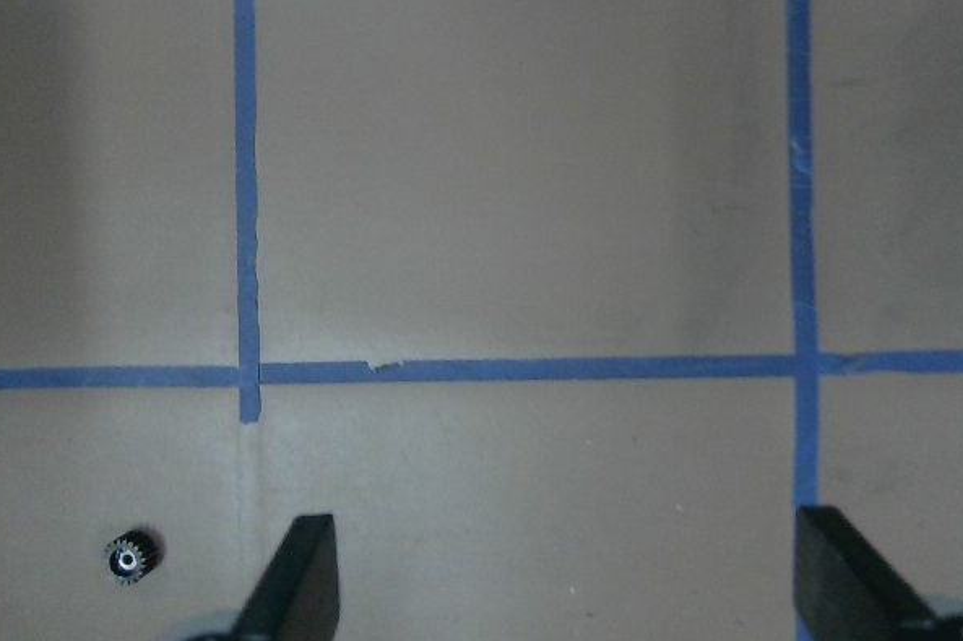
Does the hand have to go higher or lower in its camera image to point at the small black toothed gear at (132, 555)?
down

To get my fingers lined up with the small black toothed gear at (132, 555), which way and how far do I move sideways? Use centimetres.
left by 18 centimeters

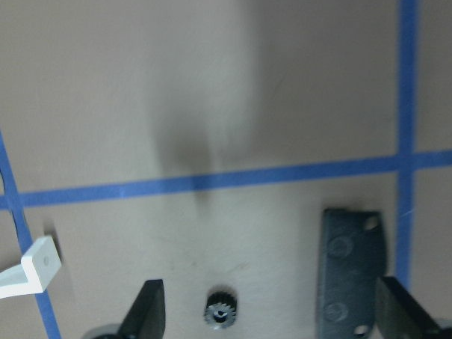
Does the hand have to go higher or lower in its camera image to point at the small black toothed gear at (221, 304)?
down

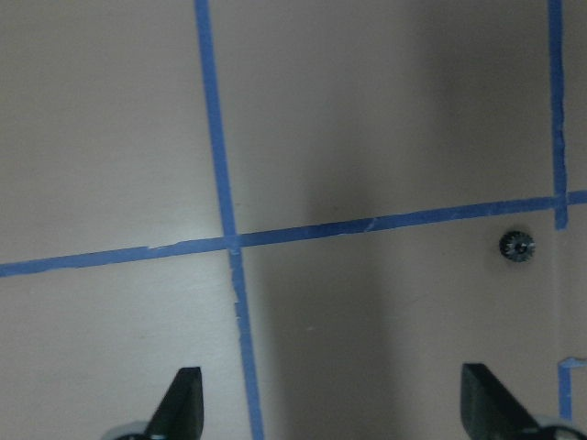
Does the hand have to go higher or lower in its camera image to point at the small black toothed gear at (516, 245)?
up

